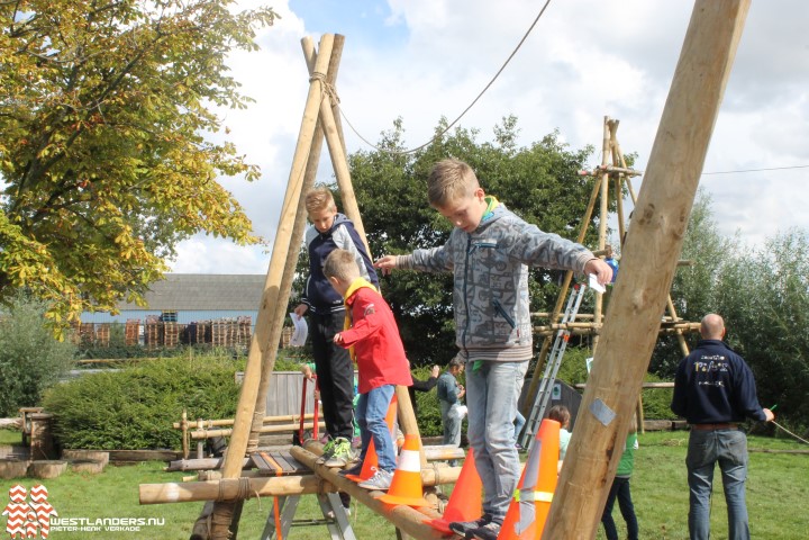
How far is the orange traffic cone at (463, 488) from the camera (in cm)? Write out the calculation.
Edges: (472, 448), (431, 526)
Physical span ~ 39.9 cm
Span in pixels = sqrt((472 - 431)**2 + (526 - 448)**2) = 88 px
Focal length ~ 780 px
Distance = focal length * physical span / span in pixels = 780 * 39.9 / 88 = 353.7 cm
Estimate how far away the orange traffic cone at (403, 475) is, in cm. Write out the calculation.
Edges: (407, 434), (414, 506)
Physical span ~ 38.1 cm
Span in pixels = sqrt((414 - 407)**2 + (506 - 434)**2) = 72 px
Distance = focal length * physical span / span in pixels = 780 * 38.1 / 72 = 412.8 cm
